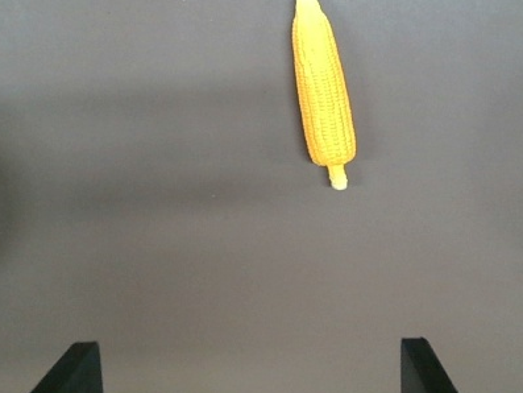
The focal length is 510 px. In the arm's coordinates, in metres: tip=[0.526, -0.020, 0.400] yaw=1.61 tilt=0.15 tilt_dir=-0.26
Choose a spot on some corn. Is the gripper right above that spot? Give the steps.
Corn: at (323, 92)
Where the gripper would land: (288, 122)
Offset right in the image ≈ 0.036 m
Offset up in the image ≈ 0.038 m
Image right, in the arm's axes = (cos(yaw), sin(yaw)) = (cos(1.61), sin(1.61)) = (-0.039, 0.999)
Image up, in the arm's axes = (-sin(yaw), cos(yaw)) = (-0.999, -0.039)
Move = offset right × image right + offset up × image up = 0.036 × (-0.039, 0.999) + 0.038 × (-0.999, -0.039) = (-0.039, 0.034) m
New position = tip + move = (0.526, -0.020) + (-0.039, 0.034) = (0.487, 0.014) m
Length of the move = √((-0.039)² + 0.034²) = 0.052 m
Lined up (within 0.02 m)? 0.052 ≥ 0.02, so no
